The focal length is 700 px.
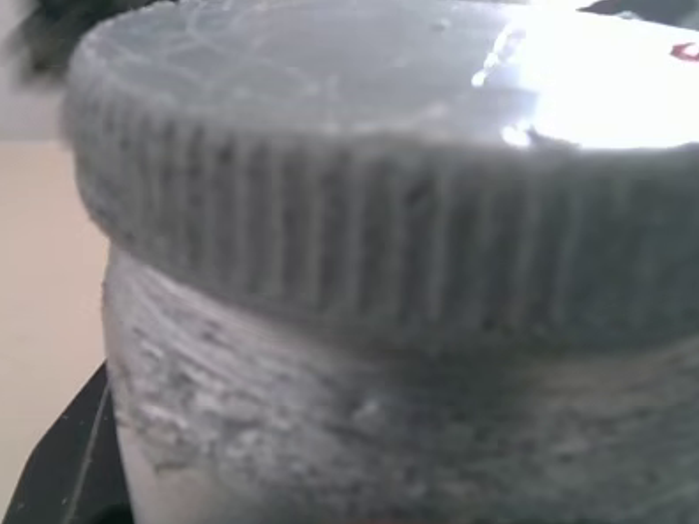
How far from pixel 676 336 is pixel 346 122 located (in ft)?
0.098

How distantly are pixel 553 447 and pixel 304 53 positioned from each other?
0.041 m

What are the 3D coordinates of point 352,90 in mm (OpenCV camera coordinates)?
(0, -14, 56)

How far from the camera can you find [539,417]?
57 millimetres

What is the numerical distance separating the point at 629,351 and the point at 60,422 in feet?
0.183

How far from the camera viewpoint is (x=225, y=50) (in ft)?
0.210

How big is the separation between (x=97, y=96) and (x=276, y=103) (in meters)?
0.015

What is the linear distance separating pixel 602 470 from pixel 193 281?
0.122 ft

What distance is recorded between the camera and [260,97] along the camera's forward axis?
53 millimetres

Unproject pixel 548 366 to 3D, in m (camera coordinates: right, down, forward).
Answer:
(0.015, 0.008, 0.055)

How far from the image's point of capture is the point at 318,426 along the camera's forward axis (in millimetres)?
57

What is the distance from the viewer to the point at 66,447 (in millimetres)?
68

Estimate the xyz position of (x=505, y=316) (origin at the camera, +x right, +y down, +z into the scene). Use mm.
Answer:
(11, 4, 52)

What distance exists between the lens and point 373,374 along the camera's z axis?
0.181 ft

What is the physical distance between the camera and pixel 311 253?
0.164 feet

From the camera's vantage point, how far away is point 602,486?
0.060m

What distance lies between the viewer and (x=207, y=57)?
0.203ft
